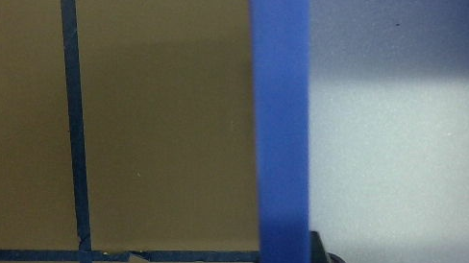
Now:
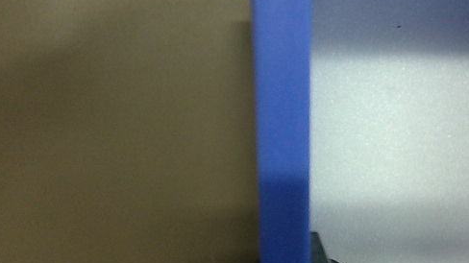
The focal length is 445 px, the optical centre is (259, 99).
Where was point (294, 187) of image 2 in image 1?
moved
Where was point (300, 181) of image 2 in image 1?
moved
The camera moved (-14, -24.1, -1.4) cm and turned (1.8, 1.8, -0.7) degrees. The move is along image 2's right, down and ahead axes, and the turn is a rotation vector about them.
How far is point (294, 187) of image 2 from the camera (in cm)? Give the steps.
Same point in image 1: it moved, so can't triangulate
Depth: about 10.0 cm
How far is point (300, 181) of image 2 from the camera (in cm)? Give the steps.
Same point in image 1: it moved, so can't triangulate
Depth: about 10.0 cm
